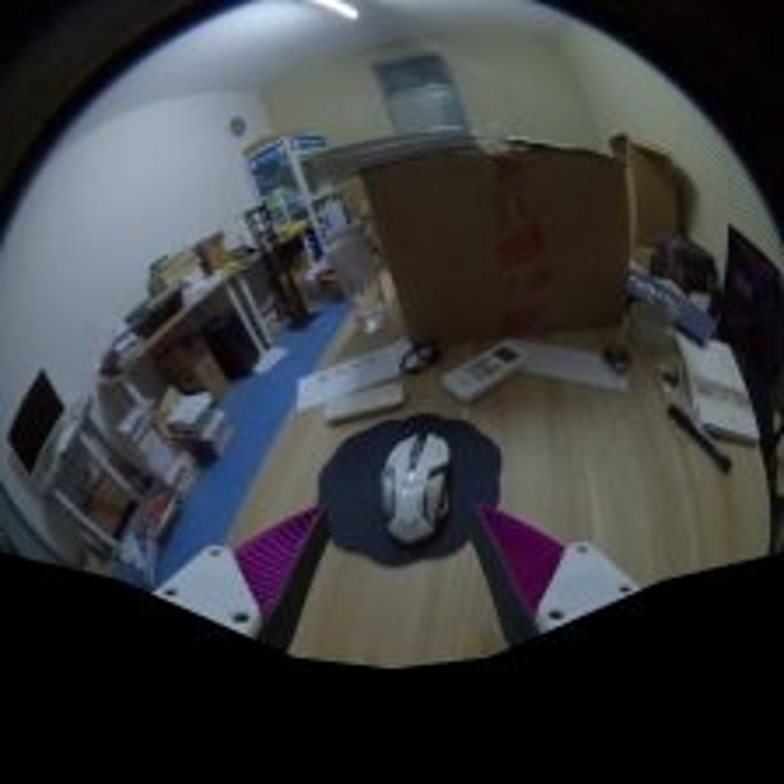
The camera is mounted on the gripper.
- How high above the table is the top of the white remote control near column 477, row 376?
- About 1.7 cm.
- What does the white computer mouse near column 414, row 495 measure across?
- About 5.9 cm.
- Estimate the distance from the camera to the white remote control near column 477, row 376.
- About 41.7 cm.
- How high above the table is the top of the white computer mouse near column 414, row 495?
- About 4.4 cm.
